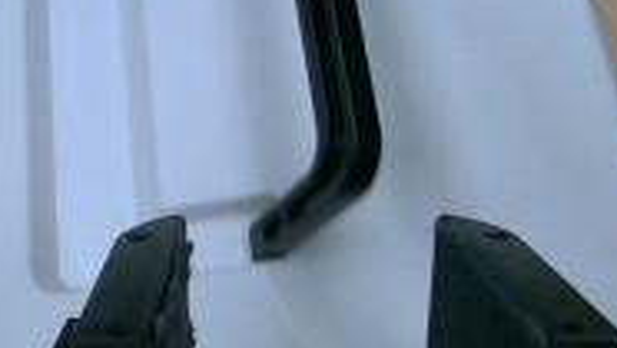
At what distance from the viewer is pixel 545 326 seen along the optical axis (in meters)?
0.073

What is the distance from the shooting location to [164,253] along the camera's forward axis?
9.1 cm

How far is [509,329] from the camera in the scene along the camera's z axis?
7.8 cm

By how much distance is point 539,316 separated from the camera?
0.075 metres

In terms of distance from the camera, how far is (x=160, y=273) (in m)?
0.086
